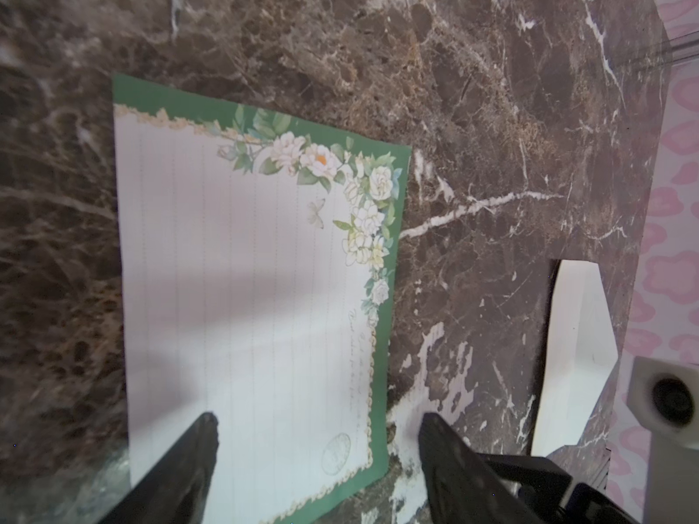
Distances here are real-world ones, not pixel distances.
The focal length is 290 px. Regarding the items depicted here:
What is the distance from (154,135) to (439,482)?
0.414 feet

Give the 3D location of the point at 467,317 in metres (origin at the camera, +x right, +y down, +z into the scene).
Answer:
(0.083, 0.037, 0.222)

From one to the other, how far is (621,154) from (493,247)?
0.339 meters

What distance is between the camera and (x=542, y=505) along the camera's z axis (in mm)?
175

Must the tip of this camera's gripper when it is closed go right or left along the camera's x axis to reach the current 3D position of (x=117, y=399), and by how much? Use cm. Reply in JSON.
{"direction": "left", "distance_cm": 6.2}

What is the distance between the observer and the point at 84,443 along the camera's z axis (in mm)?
81

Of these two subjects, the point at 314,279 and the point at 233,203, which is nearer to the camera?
the point at 233,203

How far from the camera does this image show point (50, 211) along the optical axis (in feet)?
0.232

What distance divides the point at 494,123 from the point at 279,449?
22.8 cm

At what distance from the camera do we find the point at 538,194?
274 mm

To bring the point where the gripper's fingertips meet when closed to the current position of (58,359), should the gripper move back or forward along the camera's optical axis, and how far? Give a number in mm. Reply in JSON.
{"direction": "back", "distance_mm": 19}

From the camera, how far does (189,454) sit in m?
0.071

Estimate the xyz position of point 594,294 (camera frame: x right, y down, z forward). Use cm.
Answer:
(31.7, 4.0, 42.4)

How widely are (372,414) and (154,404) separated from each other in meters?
0.112

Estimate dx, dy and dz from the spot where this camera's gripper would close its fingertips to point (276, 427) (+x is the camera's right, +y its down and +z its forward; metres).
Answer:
(-0.021, 0.017, 0.032)

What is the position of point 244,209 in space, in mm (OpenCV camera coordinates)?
(-39, -18, 106)

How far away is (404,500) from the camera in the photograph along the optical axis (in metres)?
0.197

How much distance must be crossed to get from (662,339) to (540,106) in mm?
619

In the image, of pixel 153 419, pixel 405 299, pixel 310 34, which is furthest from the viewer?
pixel 405 299

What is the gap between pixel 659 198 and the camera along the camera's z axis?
2.055 feet

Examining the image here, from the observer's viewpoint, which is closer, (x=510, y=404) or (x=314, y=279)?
(x=314, y=279)

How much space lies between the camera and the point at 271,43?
10.6cm

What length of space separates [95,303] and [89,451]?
0.044 m

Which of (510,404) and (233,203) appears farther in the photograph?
(510,404)

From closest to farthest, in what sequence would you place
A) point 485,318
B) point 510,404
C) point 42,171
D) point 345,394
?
point 42,171 → point 345,394 → point 485,318 → point 510,404

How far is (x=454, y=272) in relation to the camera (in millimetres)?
203

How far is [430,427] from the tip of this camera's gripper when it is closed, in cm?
3.5
